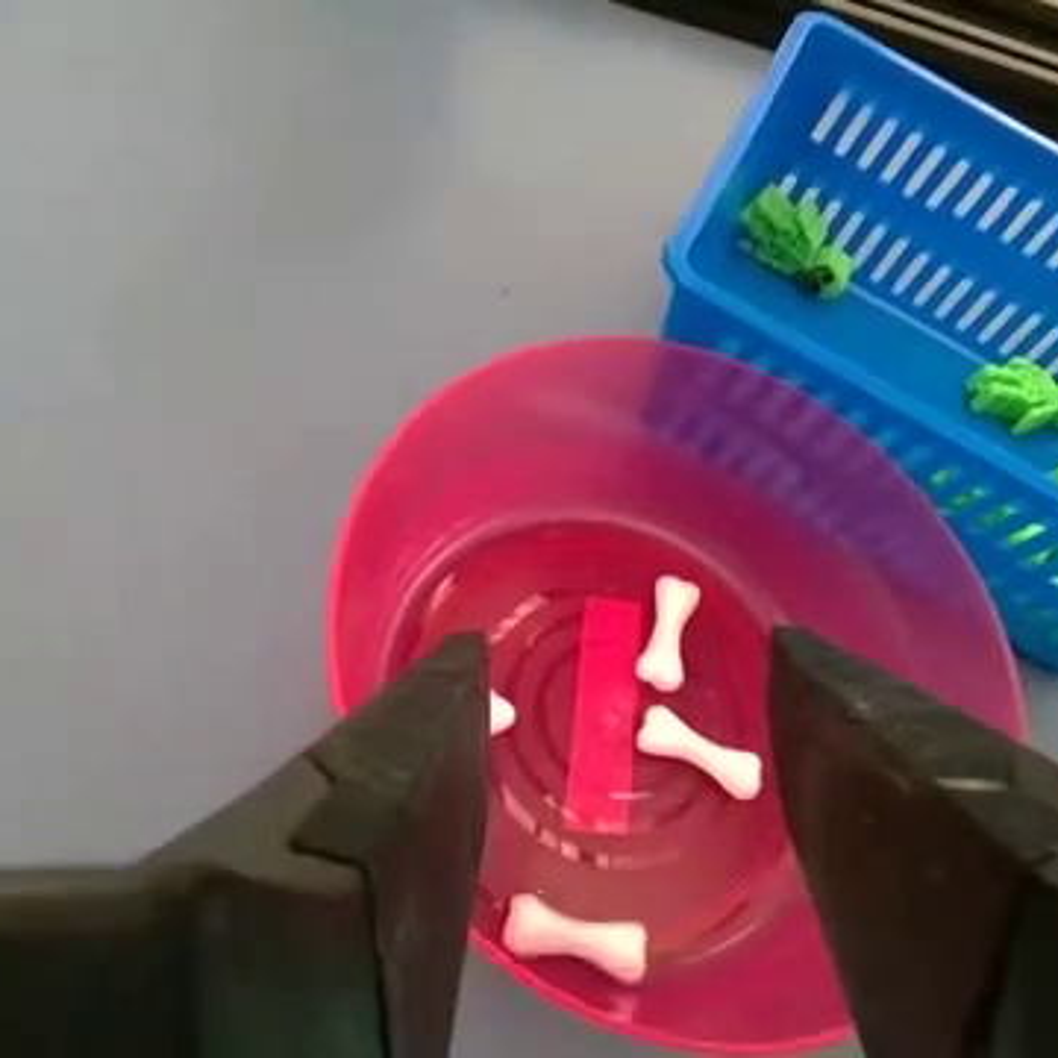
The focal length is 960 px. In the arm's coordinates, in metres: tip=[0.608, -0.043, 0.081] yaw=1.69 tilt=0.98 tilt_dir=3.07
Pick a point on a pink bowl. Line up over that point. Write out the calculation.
Pink bowl: at (454, 474)
Going straight down, the gripper lands at: (478, 864)
Offset right in the image: about -0.014 m
Offset up in the image: about 0.062 m
Image right, in the arm's axes = (cos(yaw), sin(yaw)) = (cos(1.69), sin(1.69)) = (-0.119, 0.993)
Image up, in the arm's axes = (-sin(yaw), cos(yaw)) = (-0.993, -0.119)
Move = offset right * image right + offset up * image up = -0.014 * (-0.119, 0.993) + 0.062 * (-0.993, -0.119) = (-0.060, -0.021) m
New position = tip + move = (0.608, -0.043) + (-0.060, -0.021) = (0.548, -0.064) m
Length of the move = sqrt((-0.060)^2 + (-0.021)^2) = 0.064 m
Already lined up (within 0.02 m)? 0.064 >= 0.02, so no
